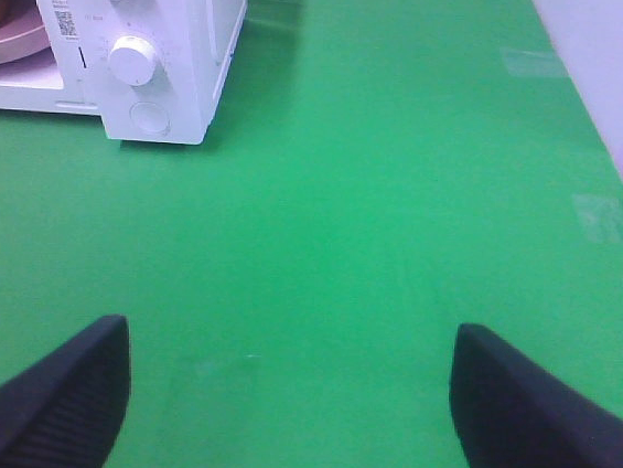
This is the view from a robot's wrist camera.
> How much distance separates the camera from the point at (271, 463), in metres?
0.340 metres
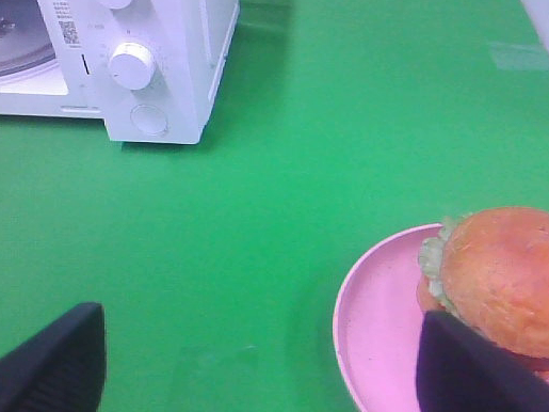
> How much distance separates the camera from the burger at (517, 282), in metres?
0.286 metres
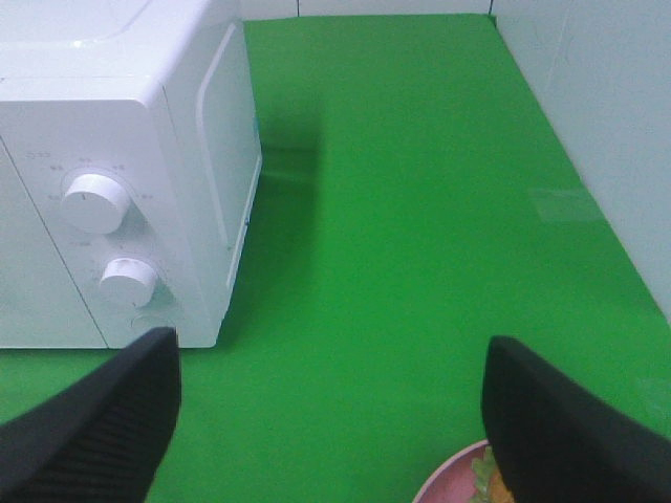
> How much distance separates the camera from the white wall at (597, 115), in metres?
0.589 metres
